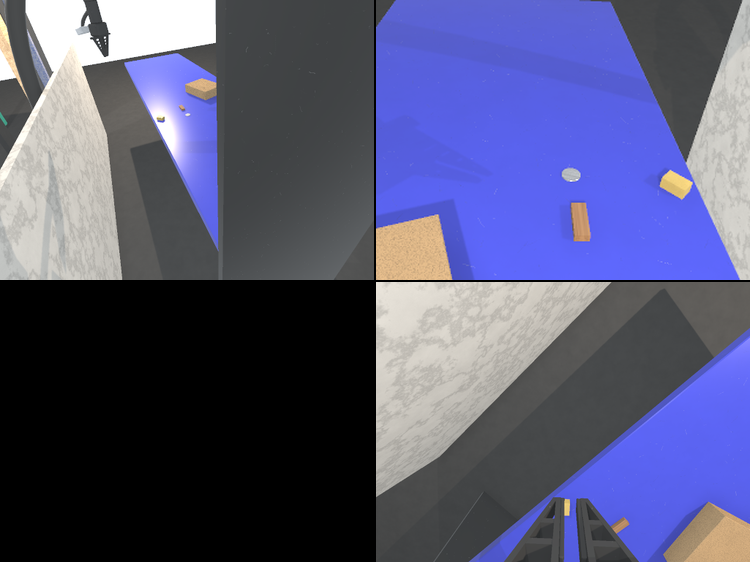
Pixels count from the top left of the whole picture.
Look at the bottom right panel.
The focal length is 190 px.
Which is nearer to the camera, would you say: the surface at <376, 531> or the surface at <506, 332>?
The surface at <506, 332>
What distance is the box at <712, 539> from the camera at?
Around 39.0 cm
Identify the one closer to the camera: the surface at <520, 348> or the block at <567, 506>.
The block at <567, 506>
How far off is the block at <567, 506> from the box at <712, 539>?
Around 30.9 cm
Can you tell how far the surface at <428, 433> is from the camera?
Around 61.1 cm
